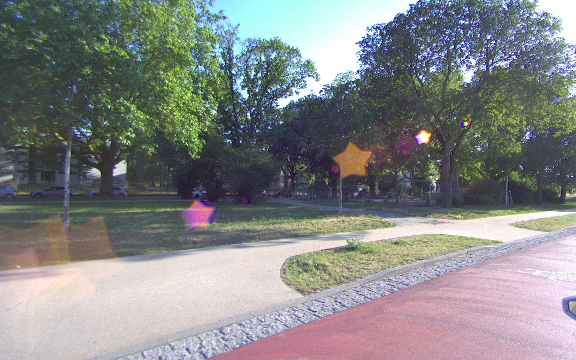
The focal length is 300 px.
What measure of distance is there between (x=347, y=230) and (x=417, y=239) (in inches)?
99.2

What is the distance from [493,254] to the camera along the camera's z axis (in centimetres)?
713

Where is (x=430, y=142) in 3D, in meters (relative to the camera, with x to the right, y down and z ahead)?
(7.73, -2.10, 16.25)

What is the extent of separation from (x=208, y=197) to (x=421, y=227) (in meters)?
18.0

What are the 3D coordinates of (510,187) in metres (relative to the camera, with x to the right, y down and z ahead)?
(23.17, 0.52, 31.13)

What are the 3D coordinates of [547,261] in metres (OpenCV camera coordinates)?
(5.53, 1.65, 6.37)

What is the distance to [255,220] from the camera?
1175 cm

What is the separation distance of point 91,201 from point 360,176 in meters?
34.1

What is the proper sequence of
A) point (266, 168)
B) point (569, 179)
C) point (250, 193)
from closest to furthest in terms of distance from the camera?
1. point (266, 168)
2. point (250, 193)
3. point (569, 179)

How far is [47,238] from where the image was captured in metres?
6.88

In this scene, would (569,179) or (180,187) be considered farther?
(569,179)

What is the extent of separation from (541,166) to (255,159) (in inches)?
1368

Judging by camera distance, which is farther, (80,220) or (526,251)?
(80,220)

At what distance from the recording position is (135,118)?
1729 centimetres

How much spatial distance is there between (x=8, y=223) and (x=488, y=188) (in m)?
31.8

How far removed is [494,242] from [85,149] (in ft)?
87.9

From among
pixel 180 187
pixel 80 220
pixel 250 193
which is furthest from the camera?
pixel 180 187

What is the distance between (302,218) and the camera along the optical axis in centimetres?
1276

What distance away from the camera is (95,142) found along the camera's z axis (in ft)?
75.8

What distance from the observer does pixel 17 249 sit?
6.04m

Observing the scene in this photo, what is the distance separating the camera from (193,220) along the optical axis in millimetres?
11794

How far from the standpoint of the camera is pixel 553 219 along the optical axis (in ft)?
52.4
